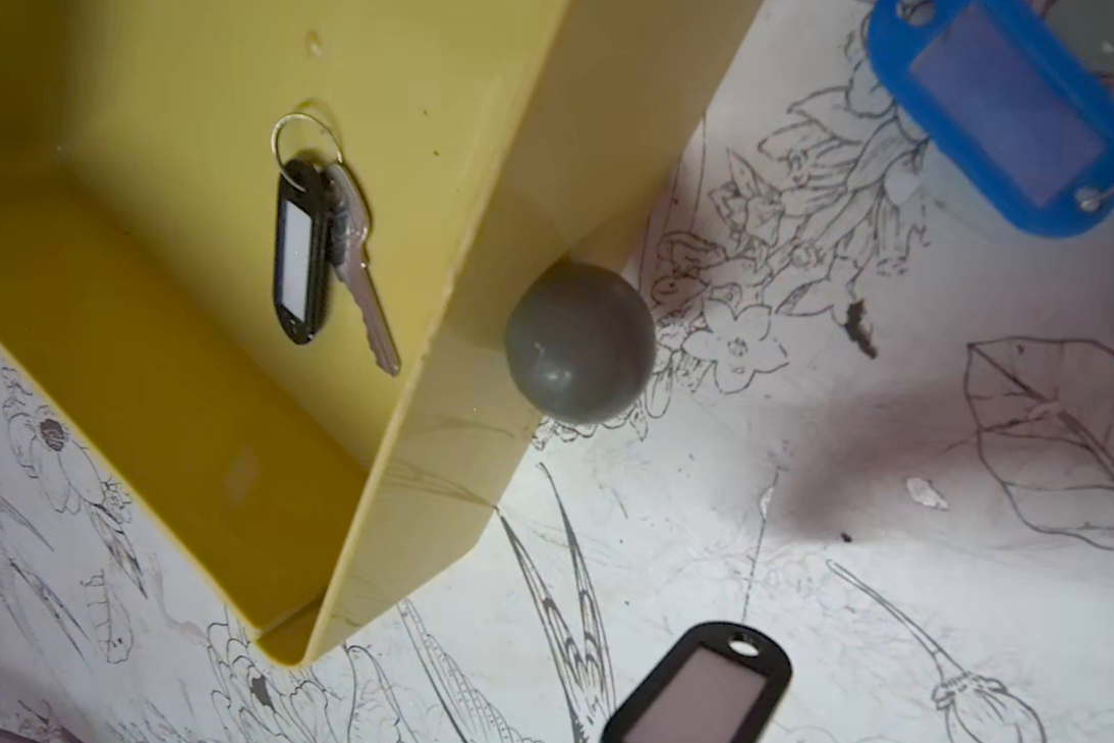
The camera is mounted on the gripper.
line length the drawer key at (305, 251) to the grey knob at (578, 342) (centimeters) = 11.3
nearest pick (the grey knob, the drawer key) = grey knob
gripper opening for the grey knob (centimeters) = 2.7
